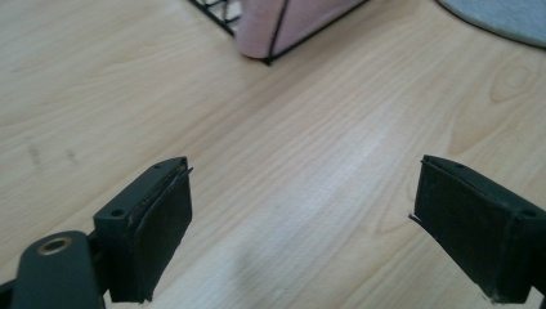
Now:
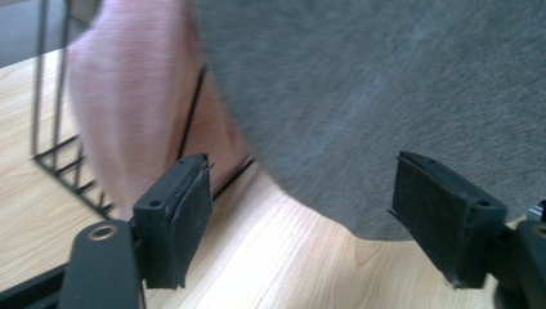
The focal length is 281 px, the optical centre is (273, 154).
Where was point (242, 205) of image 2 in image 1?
[360, 33]
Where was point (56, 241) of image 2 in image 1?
[188, 42]
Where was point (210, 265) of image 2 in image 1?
[321, 77]
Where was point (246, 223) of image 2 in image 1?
[362, 48]
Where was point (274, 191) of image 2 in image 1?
[398, 24]
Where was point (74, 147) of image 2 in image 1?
out of view
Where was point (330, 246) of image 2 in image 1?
[459, 80]
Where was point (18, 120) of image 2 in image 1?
out of view
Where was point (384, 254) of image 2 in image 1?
[533, 97]
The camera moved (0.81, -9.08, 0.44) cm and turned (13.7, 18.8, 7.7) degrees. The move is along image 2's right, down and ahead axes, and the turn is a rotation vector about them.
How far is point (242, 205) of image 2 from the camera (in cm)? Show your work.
Same point in image 1: (360, 33)
Lens distortion: small
Corrected for the turn = (360, 33) rotated by (-13.7, -18.8, -7.7) degrees = (252, 106)
Disparity in y = 106 − 205 = -99 px
Pixels from centre = 106 − 154 = -48 px
Depth = (focal length × move down − pixels from centre × move ahead) ÷ disparity = (281 × (-9.08) − (-48) × 0.44) ÷ (-99) = (-2551.48 − (-21.12)) ÷ (-99) = -2530.36 ÷ (-99) = 25.6 cm
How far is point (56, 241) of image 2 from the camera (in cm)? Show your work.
Same point in image 1: (188, 42)
Lens distortion: small
Corrected for the turn = (188, 42) rotated by (-13.7, -18.8, -7.7) degrees = (69, 122)
Disparity in y = 122 − 241 = -119 px
Pixels from centre = 122 − 154 = -32 px
Depth = (focal length × move down − pixels from centre × move ahead) ÷ disparity = (281 × (-9.08) − (-32) × 0.44) ÷ (-119) = (-2551.48 − (-14.08)) ÷ (-119) = -2537.4 ÷ (-119) = 21.3 cm
